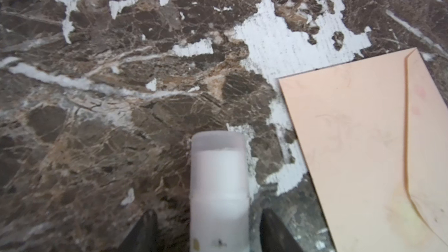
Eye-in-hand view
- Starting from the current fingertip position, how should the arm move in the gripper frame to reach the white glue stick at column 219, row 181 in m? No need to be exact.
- 0.01 m right, 0.02 m up, 0.00 m back
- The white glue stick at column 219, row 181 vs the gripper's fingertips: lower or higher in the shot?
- higher
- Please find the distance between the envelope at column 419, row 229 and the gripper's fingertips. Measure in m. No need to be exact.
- roughly 0.12 m
